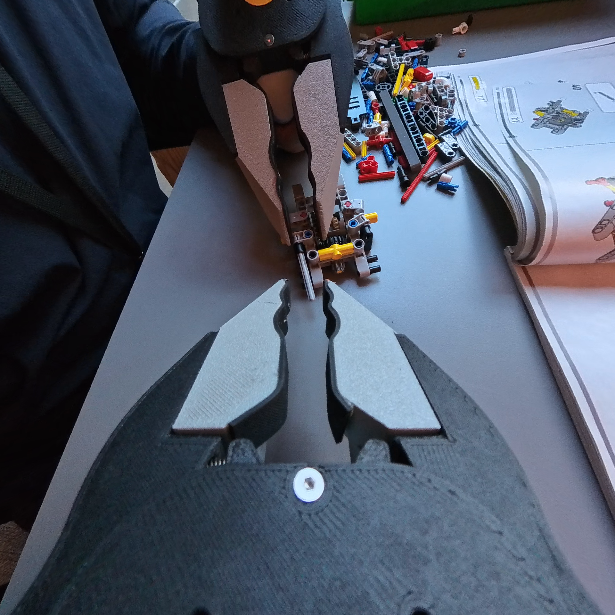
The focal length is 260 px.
camera-nearest of pixel [583, 164] and pixel [399, 381] ... pixel [399, 381]
farther item, pixel [369, 215] vs pixel [248, 346] ... pixel [369, 215]
3D distance between pixel [369, 215] and pixel [399, 381] (centimetres) ... 14.5
viewer distance to pixel [80, 8] (centimetres) ... 20.4
farther one between pixel [37, 555] and pixel [368, 164] ... pixel [368, 164]
range pixel [37, 555] to pixel [248, 346] (centimetres) ... 18.4
